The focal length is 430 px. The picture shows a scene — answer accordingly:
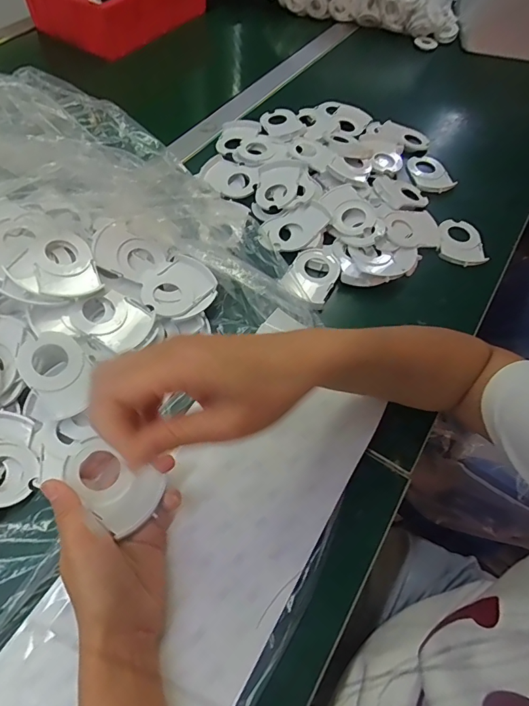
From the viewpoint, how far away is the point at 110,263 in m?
0.445

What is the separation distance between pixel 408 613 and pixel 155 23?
95.9 centimetres

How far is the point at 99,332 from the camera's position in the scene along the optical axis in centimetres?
41.5

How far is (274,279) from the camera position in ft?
1.534

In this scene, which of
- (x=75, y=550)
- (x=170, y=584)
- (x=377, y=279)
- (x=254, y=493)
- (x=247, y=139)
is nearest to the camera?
(x=75, y=550)

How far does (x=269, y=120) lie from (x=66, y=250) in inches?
15.46

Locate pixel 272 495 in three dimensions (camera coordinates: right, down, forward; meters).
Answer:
(0.007, 0.122, 0.366)

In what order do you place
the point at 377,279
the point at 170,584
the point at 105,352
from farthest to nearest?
the point at 377,279 → the point at 105,352 → the point at 170,584

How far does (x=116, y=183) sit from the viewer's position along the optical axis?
0.411 m

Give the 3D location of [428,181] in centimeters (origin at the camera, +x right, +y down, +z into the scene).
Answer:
(23.3, -24.3, 60.6)

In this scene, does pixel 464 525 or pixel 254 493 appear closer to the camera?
pixel 254 493

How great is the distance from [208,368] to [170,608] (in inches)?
8.34

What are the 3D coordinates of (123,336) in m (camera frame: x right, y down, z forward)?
(-0.137, -0.016, 0.414)

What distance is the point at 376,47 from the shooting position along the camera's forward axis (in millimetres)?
818

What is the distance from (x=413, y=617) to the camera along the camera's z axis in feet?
1.368

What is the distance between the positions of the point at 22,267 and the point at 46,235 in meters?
0.053

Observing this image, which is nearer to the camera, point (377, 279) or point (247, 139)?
point (377, 279)

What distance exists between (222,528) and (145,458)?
0.161 meters

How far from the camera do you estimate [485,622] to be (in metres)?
0.275

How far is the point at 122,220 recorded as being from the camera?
0.479 m

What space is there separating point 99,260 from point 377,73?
731 mm

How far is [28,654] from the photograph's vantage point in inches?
11.82

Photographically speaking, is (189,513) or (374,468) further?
(374,468)
